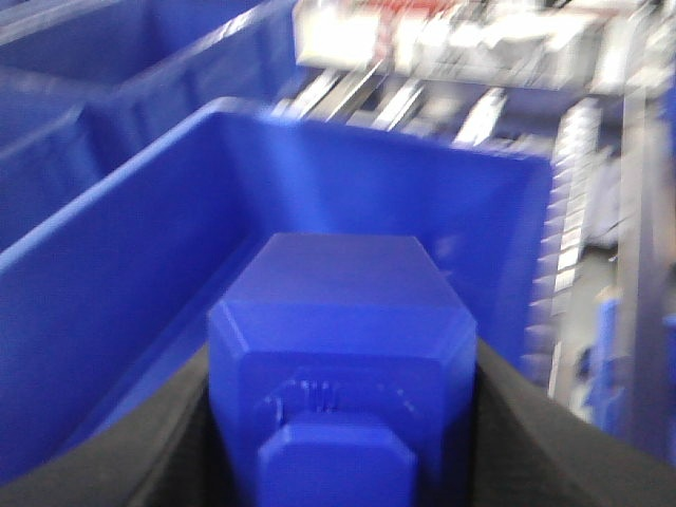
- Of pixel [407, 374] and the large blue crate @ [117, 255], which sits deeper in the scene?
1. the large blue crate @ [117, 255]
2. pixel [407, 374]
- 1
- So how far away from us is pixel [616, 344] in this picture?
1. 67.7 inches
2. 18.6 inches
3. 44.0 inches
4. 28.6 inches
- 2
- I'd like the distance from the camera to pixel [182, 42].
1. 11.3 inches
2. 21.6 inches
3. 5.9 inches
4. 41.6 inches
- 4
- What's the camera depth reading for pixel [21, 439]?
1. 9.6 inches
2. 26.2 inches
3. 15.9 inches
4. 5.8 inches
- 3
- Tell me whether pixel [29, 459] is closer to the camera than pixel [179, 150].
1. No
2. Yes
- 2
